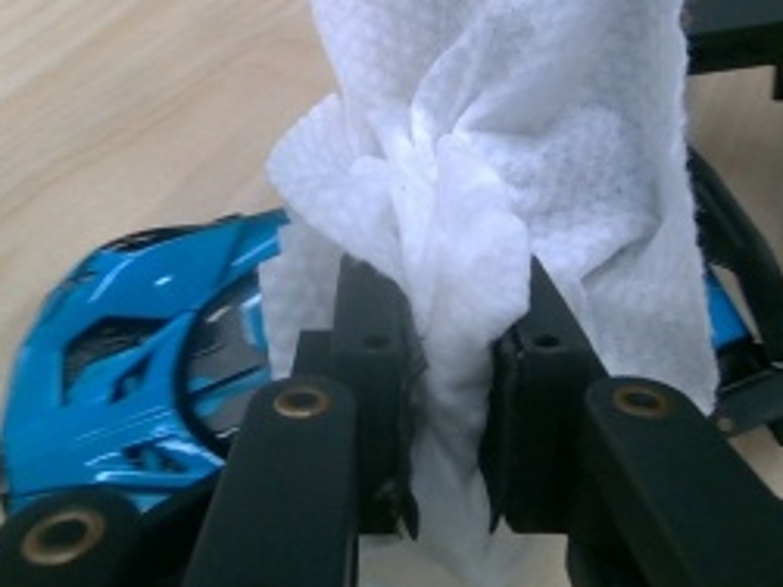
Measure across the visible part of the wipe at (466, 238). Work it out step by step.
Real size ≈ 6.0 cm
Endpoints: (285, 252), (693, 221)
Size in the image = √((693 − 285)² + (252 − 221)²) = 409 px
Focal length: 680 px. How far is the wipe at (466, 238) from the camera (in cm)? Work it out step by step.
Distance from the camera = focal length × real size / size in the image = 680 × 6.0 / 409 = 10.0 cm
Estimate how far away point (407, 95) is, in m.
0.109
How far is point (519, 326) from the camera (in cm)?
8.0
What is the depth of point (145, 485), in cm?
10.8
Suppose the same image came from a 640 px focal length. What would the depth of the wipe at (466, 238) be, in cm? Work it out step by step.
Distance from the camera = focal length × real size / size in the image = 640 × 6.0 / 409 = 9.4 cm
